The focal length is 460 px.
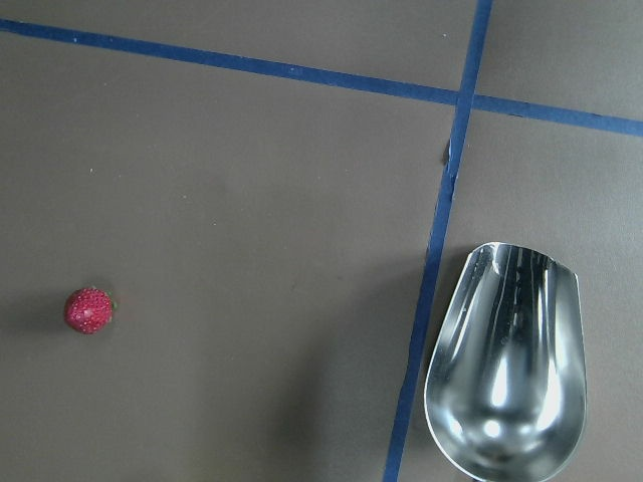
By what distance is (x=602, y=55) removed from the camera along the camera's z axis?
1.017 feet

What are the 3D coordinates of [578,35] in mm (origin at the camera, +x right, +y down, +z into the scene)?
(172, -137, 311)

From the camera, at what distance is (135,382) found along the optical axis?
1.114 feet

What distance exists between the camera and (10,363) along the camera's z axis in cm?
34.7

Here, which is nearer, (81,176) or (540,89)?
(540,89)

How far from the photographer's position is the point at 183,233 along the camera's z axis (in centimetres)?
33.5

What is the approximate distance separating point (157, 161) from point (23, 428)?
0.23 metres

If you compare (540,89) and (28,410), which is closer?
(540,89)

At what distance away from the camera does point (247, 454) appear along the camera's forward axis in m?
0.33

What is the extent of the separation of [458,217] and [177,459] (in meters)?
0.27

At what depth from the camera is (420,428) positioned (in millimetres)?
324

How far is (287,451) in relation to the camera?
0.33 m

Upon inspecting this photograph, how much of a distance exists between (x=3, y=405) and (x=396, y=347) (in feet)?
0.97

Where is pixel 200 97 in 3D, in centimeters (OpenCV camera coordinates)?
(-8.8, -10.2, 33.3)

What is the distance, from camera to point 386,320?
0.32 meters

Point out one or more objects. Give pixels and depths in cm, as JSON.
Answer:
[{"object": "metal scoop", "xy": [508, 367], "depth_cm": 29.6}]

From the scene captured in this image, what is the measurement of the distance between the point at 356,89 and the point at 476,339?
0.19 metres
